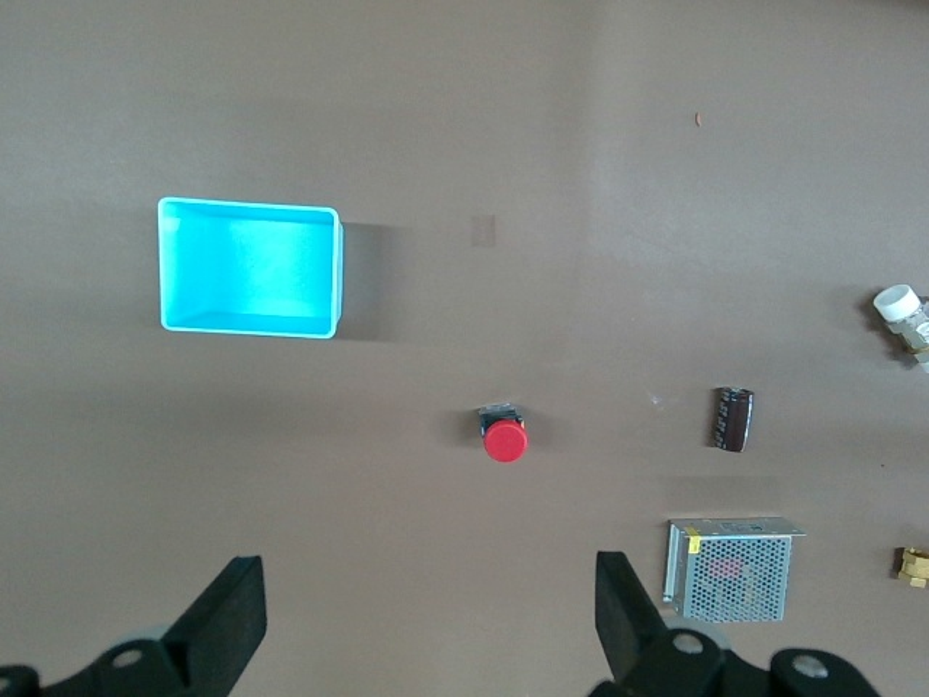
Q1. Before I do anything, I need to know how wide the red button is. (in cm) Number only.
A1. 3.9

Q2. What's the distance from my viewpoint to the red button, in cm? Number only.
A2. 50.3

